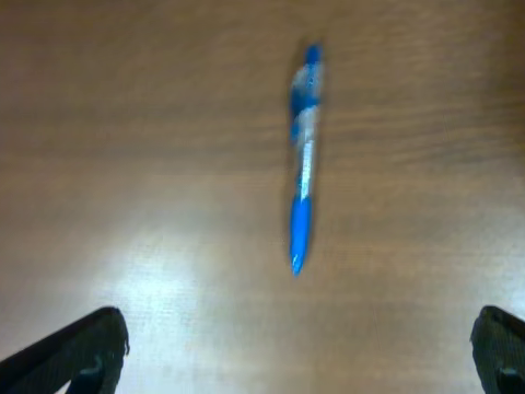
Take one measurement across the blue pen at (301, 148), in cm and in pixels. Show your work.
Actual span ≈ 14.4 cm
Edge pixels: (293, 274), (309, 48)
Span in pixels = √((309 − 293)² + (274 − 48)²) = 227 px
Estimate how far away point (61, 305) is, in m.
0.299
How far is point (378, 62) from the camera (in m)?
0.197
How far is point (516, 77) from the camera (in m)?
0.190
